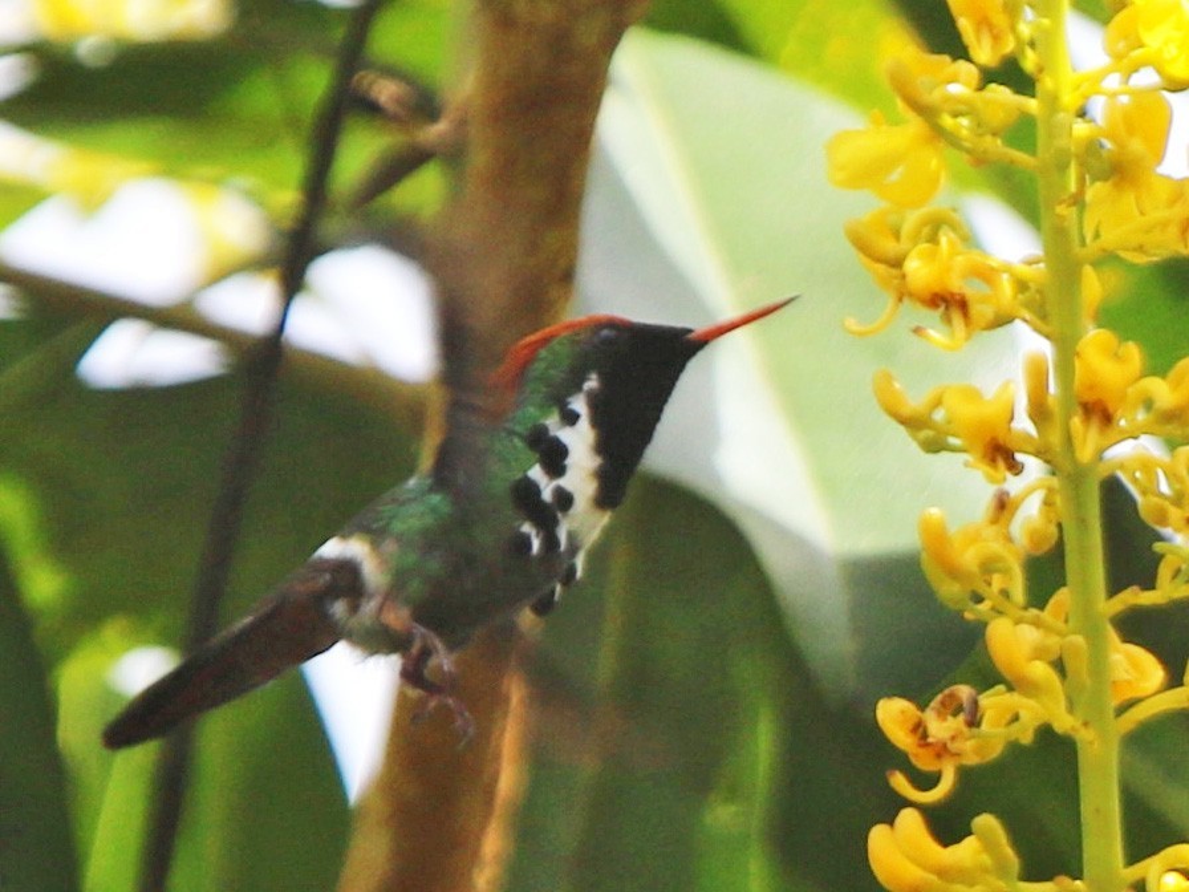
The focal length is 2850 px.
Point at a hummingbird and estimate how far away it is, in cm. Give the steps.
Location: (459, 526)
Opposite edges: (109, 743), (783, 303)
Size in pixels = √((783 − 109)² + (743 − 303)²) = 805 px
Physical size ≈ 7.6 cm
Distance = focal length × physical size ÷ size in pixels = 2850 × 7.6 ÷ 805 = 26.9 cm
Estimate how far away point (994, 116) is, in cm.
22.5
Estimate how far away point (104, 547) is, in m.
0.369
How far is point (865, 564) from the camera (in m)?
0.274
